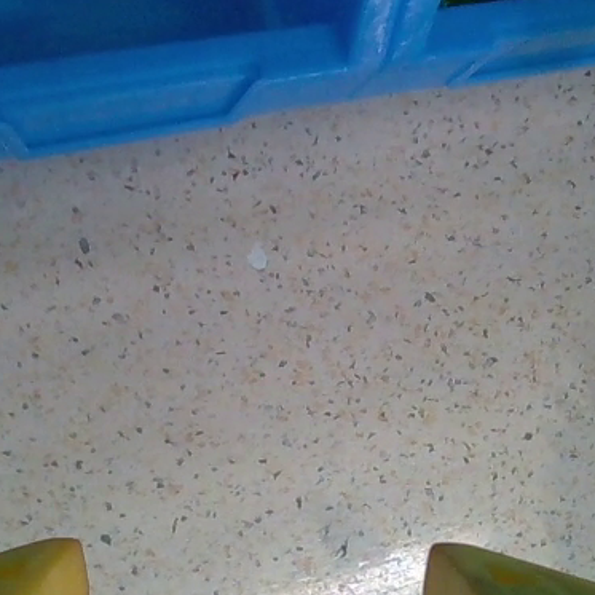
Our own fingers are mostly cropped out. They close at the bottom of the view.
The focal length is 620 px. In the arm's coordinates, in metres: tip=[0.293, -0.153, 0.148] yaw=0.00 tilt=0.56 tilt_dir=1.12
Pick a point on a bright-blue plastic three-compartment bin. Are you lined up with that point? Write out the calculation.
Bright-blue plastic three-compartment bin: pixel (51, 69)
Going straight down, the gripper lands at: (157, 449)
Error right in the image ≈ -0.035 m
Error up in the image ≈ 0.110 m
Image right, in the arm's axes = (cos(yaw), sin(yaw)) = (cos(0.00), sin(0.00)) = (1.000, 0.000)
Image up, in the arm's axes = (-sin(yaw), cos(yaw)) = (0.000, 1.000)
Move = error right × image right + error up × image up = -0.035 × (1.000, 0.000) + 0.110 × (0.000, 1.000) = (-0.035, 0.110) m
New position = tip + move = (0.293, -0.153) + (-0.035, 0.110) = (0.258, -0.043) m
Length of the move = √((-0.035)² + 0.110²) = 0.115 m
Lined up (within 0.02 m)? 0.115 ≥ 0.02, so no
